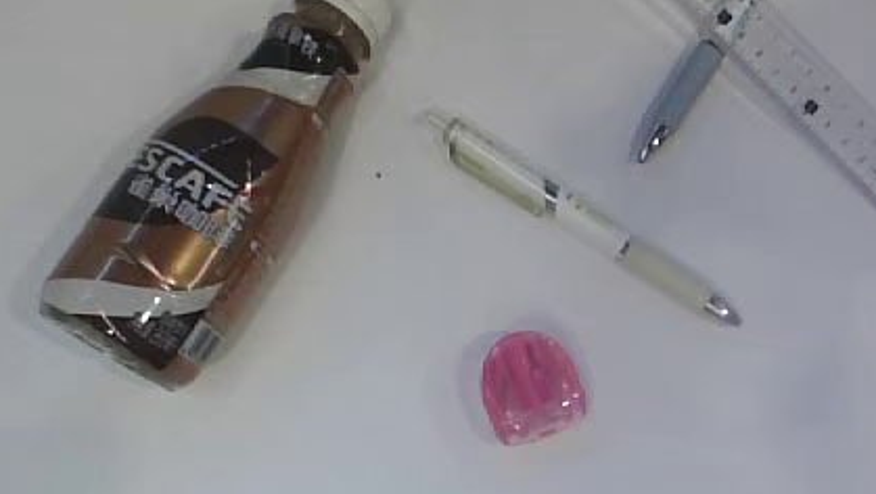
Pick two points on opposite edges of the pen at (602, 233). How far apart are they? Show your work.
Actual span ≈ 14.9 cm
Endpoints: (425, 121), (741, 322)
Span in the image = √((741 − 425)² + (322 − 121)²) = 375 px
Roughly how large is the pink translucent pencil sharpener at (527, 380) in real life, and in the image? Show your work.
Actual span ≈ 4.0 cm
Endpoints: (511, 336), (549, 436)
Span in the image = √((549 − 511)² + (436 − 336)²) = 107 px
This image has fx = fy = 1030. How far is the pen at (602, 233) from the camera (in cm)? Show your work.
Distance from the camera = focal length × actual span ÷ span in the image = 1030 × 14.9 ÷ 375 = 40.9 cm
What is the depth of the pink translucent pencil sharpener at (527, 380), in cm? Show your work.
Distance from the camera = focal length × actual span ÷ span in the image = 1030 × 4.0 ÷ 107 = 38.5 cm
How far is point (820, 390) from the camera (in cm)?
41.1
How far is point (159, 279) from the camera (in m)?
0.342
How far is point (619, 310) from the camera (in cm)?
41.0
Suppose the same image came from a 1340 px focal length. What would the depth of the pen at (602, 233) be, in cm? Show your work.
Distance from the camera = focal length × actual span ÷ span in the image = 1340 × 14.9 ÷ 375 = 53.2 cm
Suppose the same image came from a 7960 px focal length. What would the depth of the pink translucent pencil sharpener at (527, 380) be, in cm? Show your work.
Distance from the camera = focal length × actual span ÷ span in the image = 7960 × 4.0 ÷ 107 = 297.6 cm
